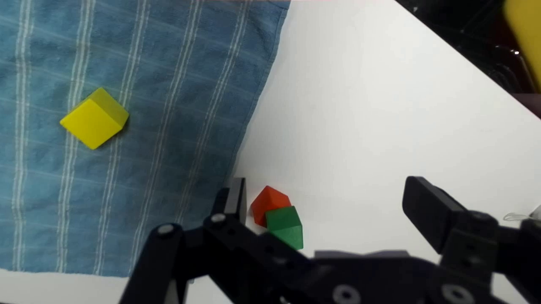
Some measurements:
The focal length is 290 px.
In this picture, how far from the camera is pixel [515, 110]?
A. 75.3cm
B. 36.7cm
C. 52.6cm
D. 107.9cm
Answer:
C.
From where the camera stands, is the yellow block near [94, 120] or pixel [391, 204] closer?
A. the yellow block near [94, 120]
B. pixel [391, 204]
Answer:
A.
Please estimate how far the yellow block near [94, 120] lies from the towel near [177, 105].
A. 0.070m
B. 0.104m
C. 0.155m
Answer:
B.
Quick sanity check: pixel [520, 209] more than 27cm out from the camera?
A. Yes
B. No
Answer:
A.
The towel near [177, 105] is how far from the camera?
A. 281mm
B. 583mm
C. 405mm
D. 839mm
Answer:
C.
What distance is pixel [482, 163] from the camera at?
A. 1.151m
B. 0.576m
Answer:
B.
